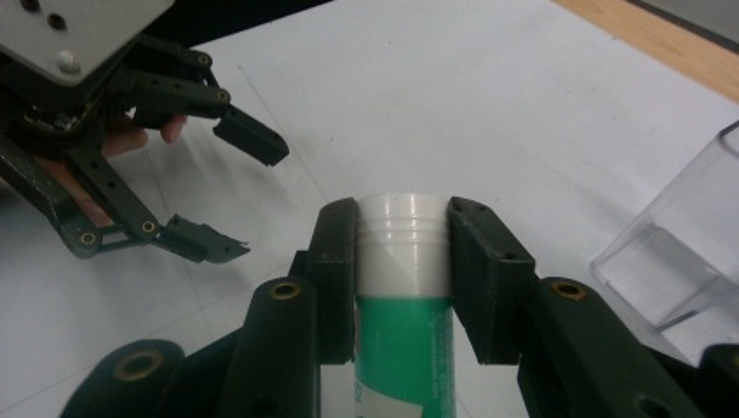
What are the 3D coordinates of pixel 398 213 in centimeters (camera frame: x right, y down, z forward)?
(0.8, 0.1, 9.5)

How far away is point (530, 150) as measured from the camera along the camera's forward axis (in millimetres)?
262

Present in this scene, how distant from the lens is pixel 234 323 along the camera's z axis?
0.660 ft

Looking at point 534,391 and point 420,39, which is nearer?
point 534,391

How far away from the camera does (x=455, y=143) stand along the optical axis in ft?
0.88

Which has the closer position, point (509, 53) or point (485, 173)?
point (485, 173)

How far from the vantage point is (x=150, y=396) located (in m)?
0.05

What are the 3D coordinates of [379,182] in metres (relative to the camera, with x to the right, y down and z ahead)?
(0.007, -0.018, 0.250)

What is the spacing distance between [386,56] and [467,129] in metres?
0.11

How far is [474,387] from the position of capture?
17.8 centimetres

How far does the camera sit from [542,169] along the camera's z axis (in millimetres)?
252

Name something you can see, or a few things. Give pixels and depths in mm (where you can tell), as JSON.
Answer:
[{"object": "glue stick", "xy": [401, 288], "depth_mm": 90}, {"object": "clear box", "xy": [680, 253]}]

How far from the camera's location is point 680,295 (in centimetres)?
18.6

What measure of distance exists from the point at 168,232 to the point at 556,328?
0.16 meters

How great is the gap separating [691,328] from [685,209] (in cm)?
8.0

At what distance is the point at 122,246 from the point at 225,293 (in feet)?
0.22

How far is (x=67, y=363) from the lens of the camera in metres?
0.19

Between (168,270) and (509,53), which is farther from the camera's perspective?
(509,53)
